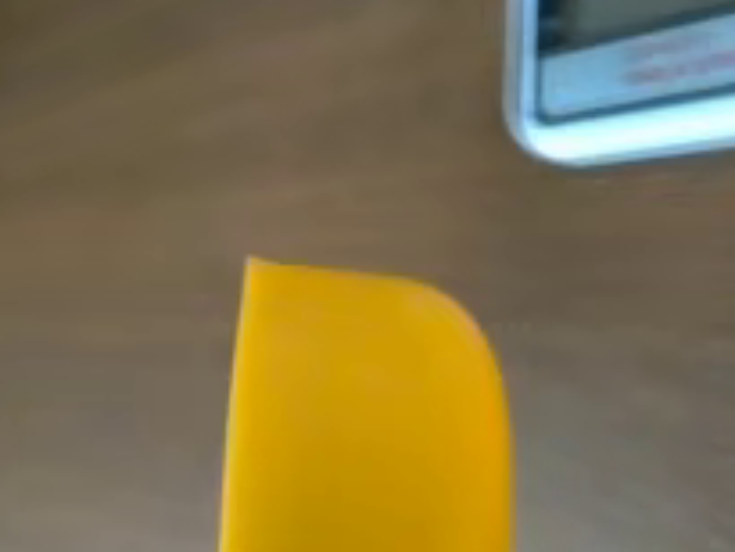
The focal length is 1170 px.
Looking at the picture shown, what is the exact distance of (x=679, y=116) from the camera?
230mm

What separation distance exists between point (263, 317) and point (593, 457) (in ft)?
0.47

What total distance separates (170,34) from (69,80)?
3.07 inches

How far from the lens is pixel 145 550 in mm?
370

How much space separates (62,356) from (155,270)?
7.0 centimetres

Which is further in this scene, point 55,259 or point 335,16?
point 55,259

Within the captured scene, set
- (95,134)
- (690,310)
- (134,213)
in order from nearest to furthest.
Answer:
(690,310) < (134,213) < (95,134)

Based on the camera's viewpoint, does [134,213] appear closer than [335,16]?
No

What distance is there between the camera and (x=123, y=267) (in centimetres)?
41.7

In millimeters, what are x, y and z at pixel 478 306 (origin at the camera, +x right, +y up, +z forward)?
(25, -8, 280)

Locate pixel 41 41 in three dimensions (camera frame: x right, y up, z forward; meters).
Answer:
(-0.143, 0.102, 0.507)

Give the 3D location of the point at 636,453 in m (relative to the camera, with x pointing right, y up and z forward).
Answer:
(0.053, -0.036, 0.239)

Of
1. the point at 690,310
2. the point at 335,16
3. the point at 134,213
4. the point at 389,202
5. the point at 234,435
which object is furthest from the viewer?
the point at 134,213

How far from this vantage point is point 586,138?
0.25 meters

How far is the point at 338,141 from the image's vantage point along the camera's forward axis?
1.093 feet

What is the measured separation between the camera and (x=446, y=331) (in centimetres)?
12.4

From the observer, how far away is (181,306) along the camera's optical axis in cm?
38.1

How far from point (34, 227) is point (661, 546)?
327 mm

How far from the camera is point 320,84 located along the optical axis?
13.54 inches

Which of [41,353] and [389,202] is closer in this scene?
[389,202]

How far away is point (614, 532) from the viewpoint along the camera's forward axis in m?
0.24

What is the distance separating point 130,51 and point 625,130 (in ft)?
0.82
